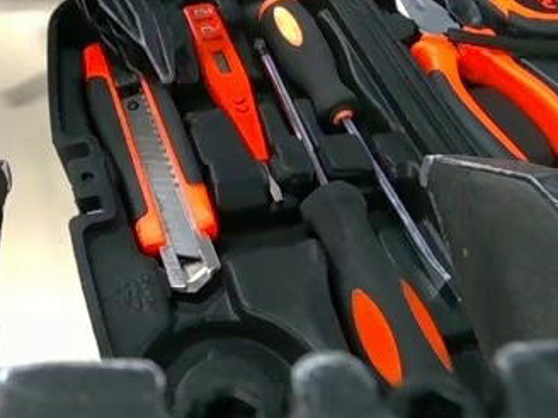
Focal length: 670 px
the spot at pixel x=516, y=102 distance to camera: 31.1 centimetres
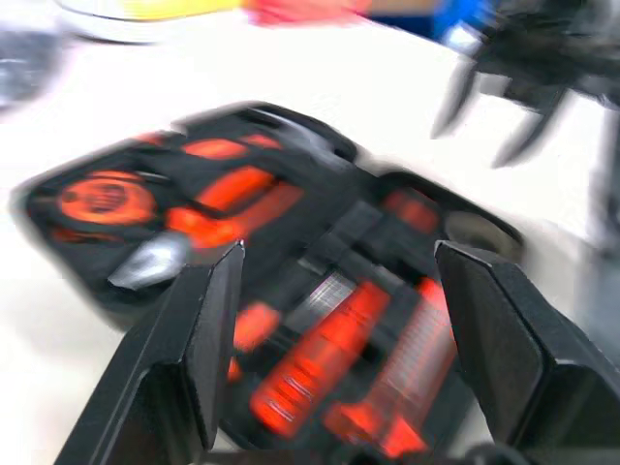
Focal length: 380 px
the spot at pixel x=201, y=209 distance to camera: 24.9 centimetres
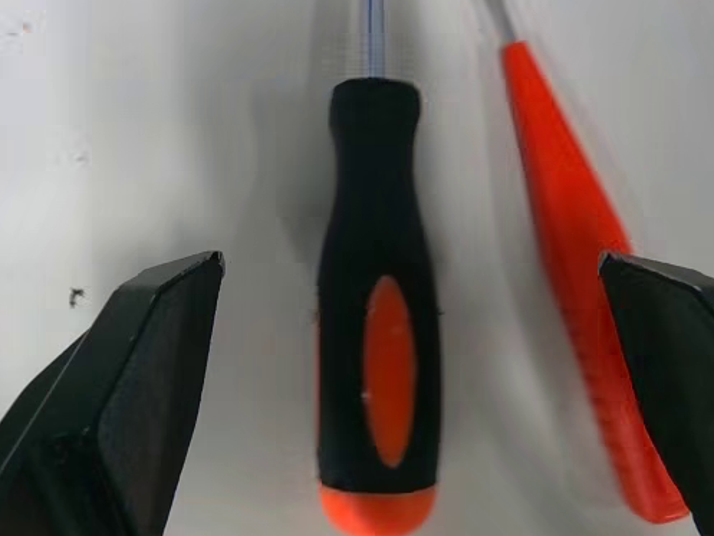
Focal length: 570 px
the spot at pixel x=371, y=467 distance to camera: 10.0 centimetres
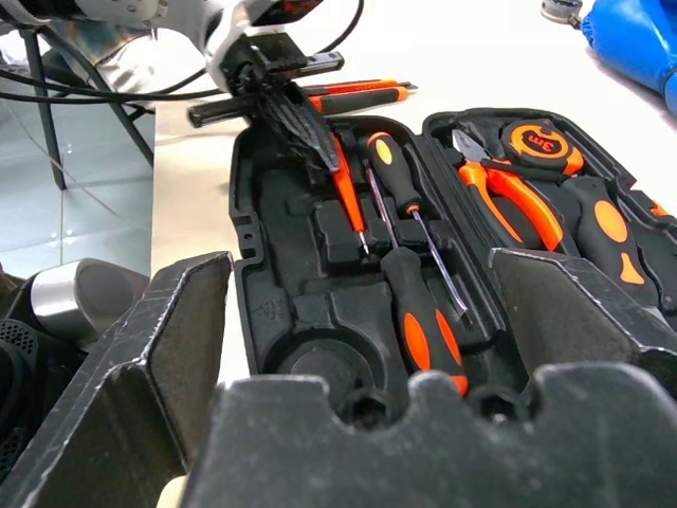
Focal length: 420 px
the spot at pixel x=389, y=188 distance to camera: 30.1 centimetres
